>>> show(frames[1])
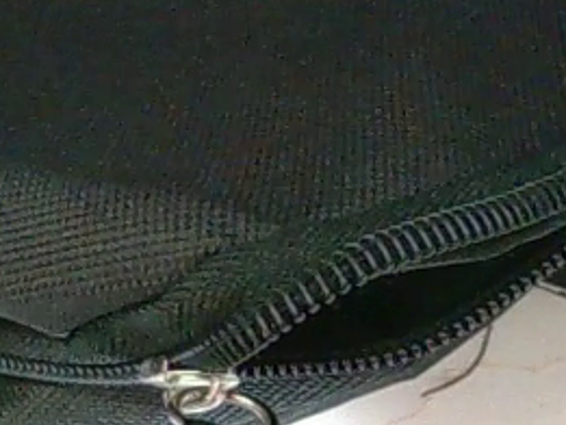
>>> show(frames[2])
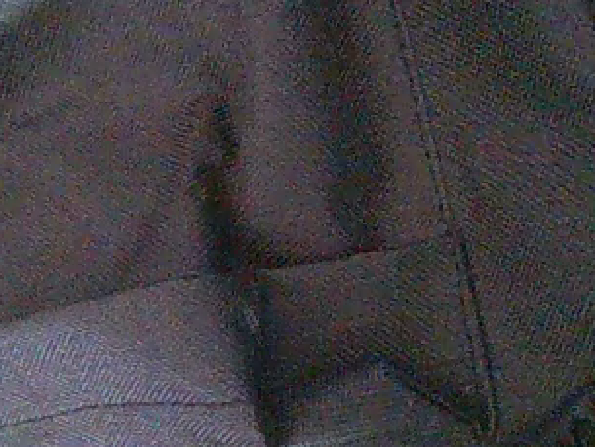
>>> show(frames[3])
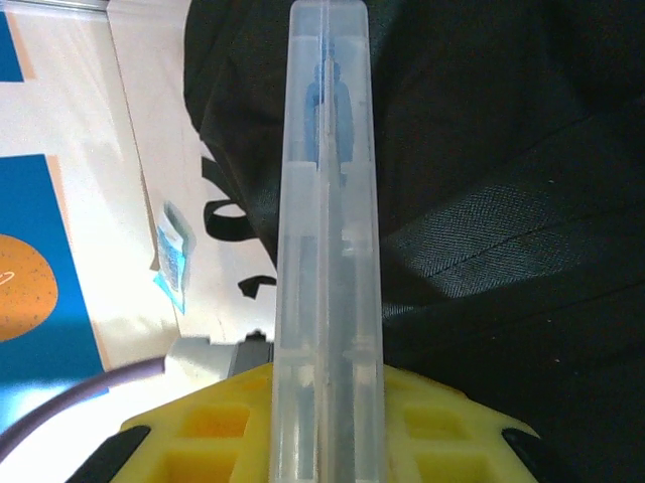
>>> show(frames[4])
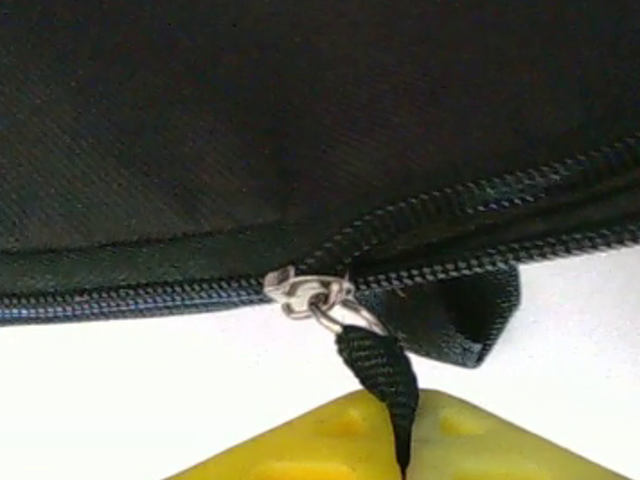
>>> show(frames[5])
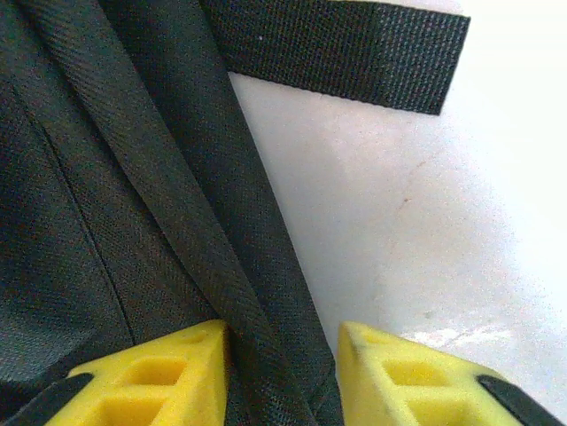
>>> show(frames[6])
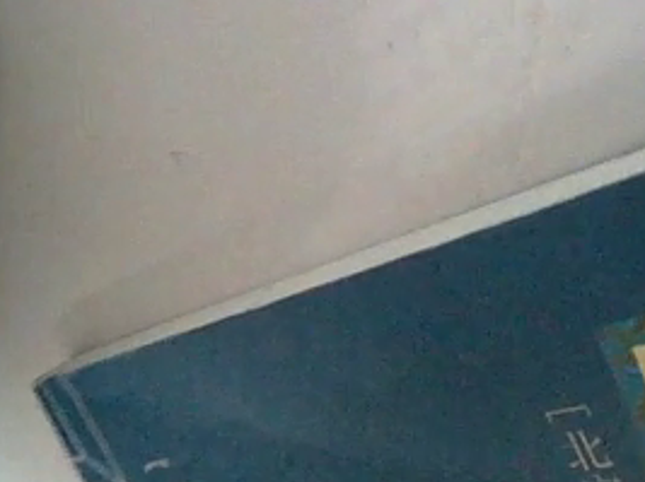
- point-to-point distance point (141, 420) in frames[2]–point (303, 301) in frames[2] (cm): 4
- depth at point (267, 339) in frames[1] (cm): 11
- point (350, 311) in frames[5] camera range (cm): 13
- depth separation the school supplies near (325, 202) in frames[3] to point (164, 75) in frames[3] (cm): 43
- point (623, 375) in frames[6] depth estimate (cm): 9
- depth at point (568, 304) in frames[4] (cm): 18
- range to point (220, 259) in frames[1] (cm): 12
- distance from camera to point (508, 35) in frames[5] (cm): 9
